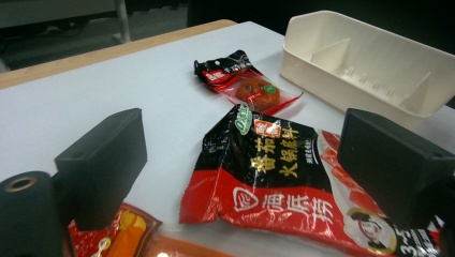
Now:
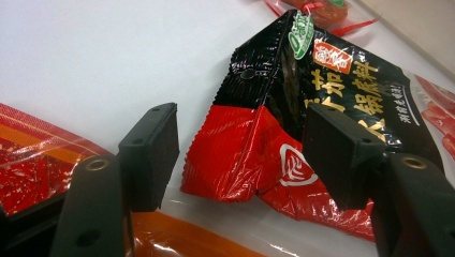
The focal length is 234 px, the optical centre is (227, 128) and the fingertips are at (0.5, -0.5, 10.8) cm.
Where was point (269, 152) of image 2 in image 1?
[226, 193]
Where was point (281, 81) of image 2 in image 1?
[232, 151]
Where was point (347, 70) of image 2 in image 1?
[278, 135]
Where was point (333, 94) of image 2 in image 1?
[268, 152]
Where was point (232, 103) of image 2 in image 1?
[204, 168]
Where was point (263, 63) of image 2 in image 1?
[221, 141]
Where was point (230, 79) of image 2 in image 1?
[203, 154]
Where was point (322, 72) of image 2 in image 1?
[262, 139]
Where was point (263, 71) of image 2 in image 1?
[221, 146]
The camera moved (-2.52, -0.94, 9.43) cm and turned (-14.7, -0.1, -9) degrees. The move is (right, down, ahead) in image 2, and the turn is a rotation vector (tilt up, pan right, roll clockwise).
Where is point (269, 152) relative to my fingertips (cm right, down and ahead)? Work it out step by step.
Same point in image 1: (226, 193)
Lens distortion: small
Without the rotation = (226, 193) rotated by (14.7, 0.1, 9) degrees = (221, 131)
Shift in x = 221 - 269 = -48 px
Pixels from centre = 221 - 227 = -6 px
Depth = (focal length · move right - pixels from centre · move ahead) / shift = (234 · (-2.52) - (-6) · 9.43) / (-48) = (-589.68 - (-56.58)) / (-48) = -533.1 / (-48) = 11.1 cm
Right of the camera = (x - centre x) · depth / focal length = (269 - 227) · 11.1 / 234 = 2.0 cm
Down from the camera = (y - centre y) · depth / focal length = (152 - 128) · 11.1 / 234 = 1.1 cm
Offset = (right, down, depth) - fingertips = (2.0, 1.1, 11.1) - (0.5, -0.5, 10.8) = (1.5, 1.6, 0.3) cm
Is that point where the fingertips would close? maybe
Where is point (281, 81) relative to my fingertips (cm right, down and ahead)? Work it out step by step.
Same point in image 1: (232, 151)
Lens distortion: small
Without the rotation = (232, 151) rotated by (14.7, 0.1, 9) degrees = (234, 91)
Shift in x = 234 - 281 = -47 px
Pixels from centre = 234 - 227 = 7 px
Depth = (focal length · move right - pixels from centre · move ahead) / shift = (234 · (-2.52) - 7 · 9.43) / (-47) = (-589.68 - 66.01) / (-47) = -655.69 / (-47) = 14.0 cm
Right of the camera = (x - centre x) · depth / focal length = (281 - 227) · 14.0 / 234 = 3.2 cm
Down from the camera = (y - centre y) · depth / focal length = (81 - 128) · 14.0 / 234 = -2.8 cm
Offset = (right, down, depth) - fingertips = (3.2, -2.8, 14.0) - (0.5, -0.5, 10.8) = (2.7, -2.3, 3.2) cm
Is that point where the fingertips would close? no
